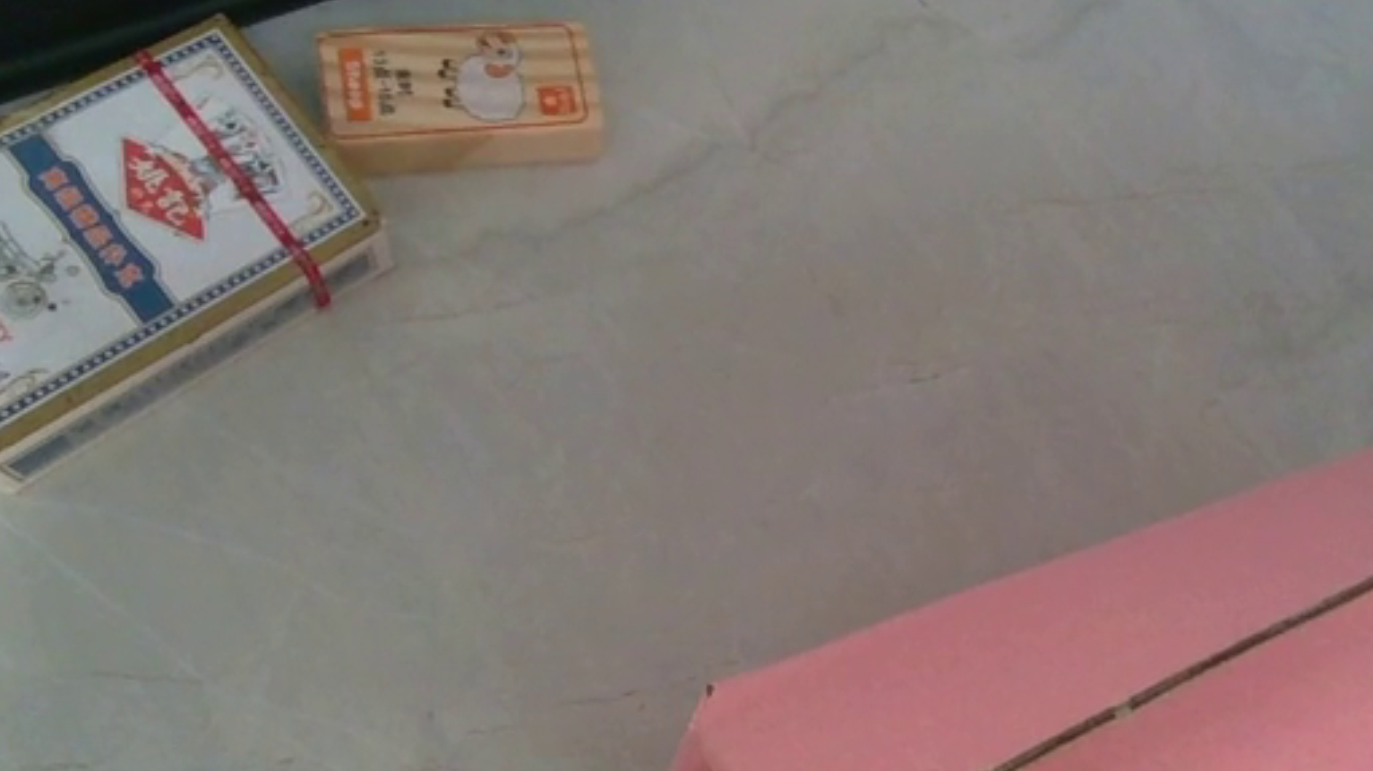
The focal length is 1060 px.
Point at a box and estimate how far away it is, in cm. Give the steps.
Pixel: (103, 261)
Edge pixels: (29, 108), (191, 377)
Size in the image = sqrt((191 - 29)**2 + (377 - 108)**2) = 314 px
True size ~ 6.1 cm
Distance from the camera = focal length * true size / size in the image = 1060 * 6.1 / 314 = 20.6 cm
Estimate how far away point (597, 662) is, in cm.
22.1
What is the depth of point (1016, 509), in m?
0.253
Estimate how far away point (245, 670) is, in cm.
20.6
